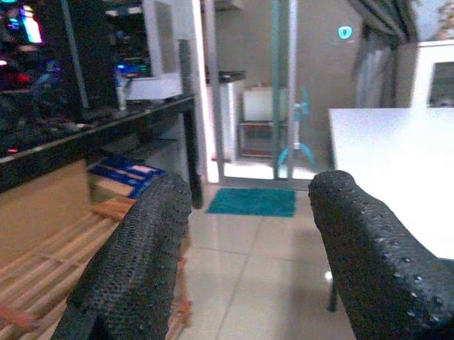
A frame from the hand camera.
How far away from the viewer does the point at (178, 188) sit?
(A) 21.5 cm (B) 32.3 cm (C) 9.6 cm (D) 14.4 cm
C

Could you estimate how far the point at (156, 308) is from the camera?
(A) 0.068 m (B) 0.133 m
A

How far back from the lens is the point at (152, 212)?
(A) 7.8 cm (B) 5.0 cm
A

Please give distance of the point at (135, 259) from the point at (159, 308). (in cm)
1.5 cm

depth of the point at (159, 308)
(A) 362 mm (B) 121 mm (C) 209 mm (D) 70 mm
D

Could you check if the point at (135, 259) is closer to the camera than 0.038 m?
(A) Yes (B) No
B

